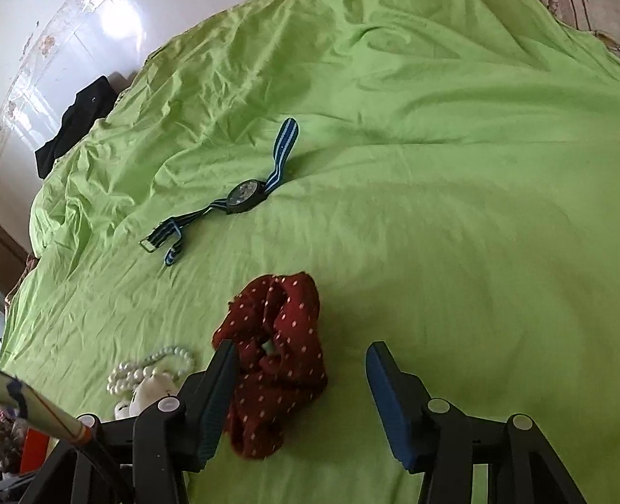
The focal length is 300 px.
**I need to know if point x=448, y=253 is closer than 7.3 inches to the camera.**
Yes.

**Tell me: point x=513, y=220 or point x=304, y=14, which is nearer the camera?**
Point x=513, y=220.

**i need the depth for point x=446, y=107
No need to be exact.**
Approximately 7 inches.

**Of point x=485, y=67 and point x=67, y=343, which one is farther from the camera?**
It would be point x=67, y=343.

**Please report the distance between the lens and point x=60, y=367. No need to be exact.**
Somewhere near 10 inches.

